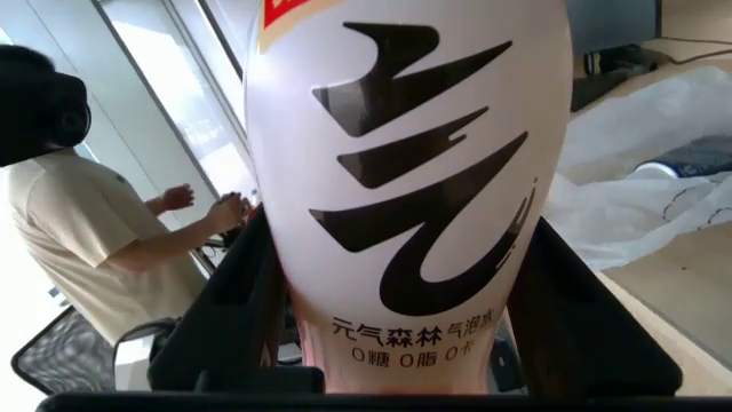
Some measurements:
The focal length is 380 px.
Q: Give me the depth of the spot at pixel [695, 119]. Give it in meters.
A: ~0.484 meters.
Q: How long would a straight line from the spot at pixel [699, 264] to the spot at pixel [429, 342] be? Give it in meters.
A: ~0.368 meters.
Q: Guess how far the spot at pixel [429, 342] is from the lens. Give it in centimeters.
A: ~8.5 centimeters.
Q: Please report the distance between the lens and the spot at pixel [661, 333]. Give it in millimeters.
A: ~285 millimeters.
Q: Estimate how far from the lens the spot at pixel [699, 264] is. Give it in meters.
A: ~0.325 meters.
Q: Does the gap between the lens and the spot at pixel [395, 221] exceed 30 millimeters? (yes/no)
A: Yes.
